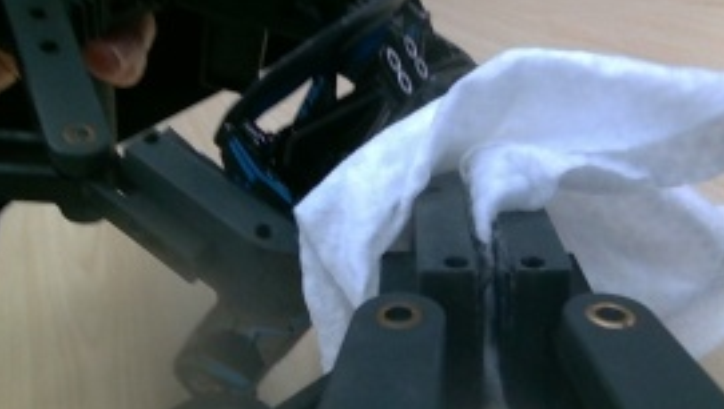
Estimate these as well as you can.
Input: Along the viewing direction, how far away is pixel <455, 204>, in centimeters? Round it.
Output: Close to 9 cm.
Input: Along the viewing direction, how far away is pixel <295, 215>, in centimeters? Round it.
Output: Close to 10 cm.
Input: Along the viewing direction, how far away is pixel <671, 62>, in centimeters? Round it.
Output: Close to 32 cm.
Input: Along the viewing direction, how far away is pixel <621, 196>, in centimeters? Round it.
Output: Close to 10 cm.
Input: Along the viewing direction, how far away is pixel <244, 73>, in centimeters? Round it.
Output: Close to 19 cm.
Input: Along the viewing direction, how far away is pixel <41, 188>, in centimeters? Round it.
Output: Close to 11 cm.
